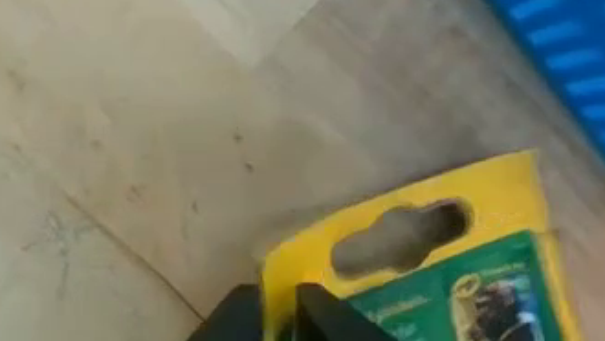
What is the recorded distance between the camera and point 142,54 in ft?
0.399

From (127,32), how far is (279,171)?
4.3 centimetres

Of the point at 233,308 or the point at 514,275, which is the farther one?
the point at 514,275

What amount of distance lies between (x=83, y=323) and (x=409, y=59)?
9.1 centimetres

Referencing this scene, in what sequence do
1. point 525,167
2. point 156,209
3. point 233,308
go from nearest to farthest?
point 233,308
point 156,209
point 525,167

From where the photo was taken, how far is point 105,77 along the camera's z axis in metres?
0.119

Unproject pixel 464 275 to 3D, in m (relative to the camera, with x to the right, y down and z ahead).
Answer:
(0.034, 0.023, 0.131)

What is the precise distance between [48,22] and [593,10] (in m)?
0.105

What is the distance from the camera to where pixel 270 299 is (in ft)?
0.395

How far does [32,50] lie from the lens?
115 millimetres

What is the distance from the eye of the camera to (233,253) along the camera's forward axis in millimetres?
124

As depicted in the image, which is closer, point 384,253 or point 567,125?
point 384,253

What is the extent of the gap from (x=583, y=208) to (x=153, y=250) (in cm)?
10.3

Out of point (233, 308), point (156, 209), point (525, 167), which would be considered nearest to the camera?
point (233, 308)

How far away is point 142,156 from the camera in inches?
4.71

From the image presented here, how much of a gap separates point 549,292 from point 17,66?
12.1 centimetres

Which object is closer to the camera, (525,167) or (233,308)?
(233,308)

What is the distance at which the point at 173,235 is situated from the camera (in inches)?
4.73

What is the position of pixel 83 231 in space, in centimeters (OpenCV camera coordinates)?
(-4.4, 1.2, 11.4)

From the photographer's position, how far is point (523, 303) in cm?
13.3

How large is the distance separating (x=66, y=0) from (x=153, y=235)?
1.97 inches

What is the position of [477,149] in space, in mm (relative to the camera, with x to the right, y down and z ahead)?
(40, -5, 144)

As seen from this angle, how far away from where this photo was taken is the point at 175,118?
123 millimetres
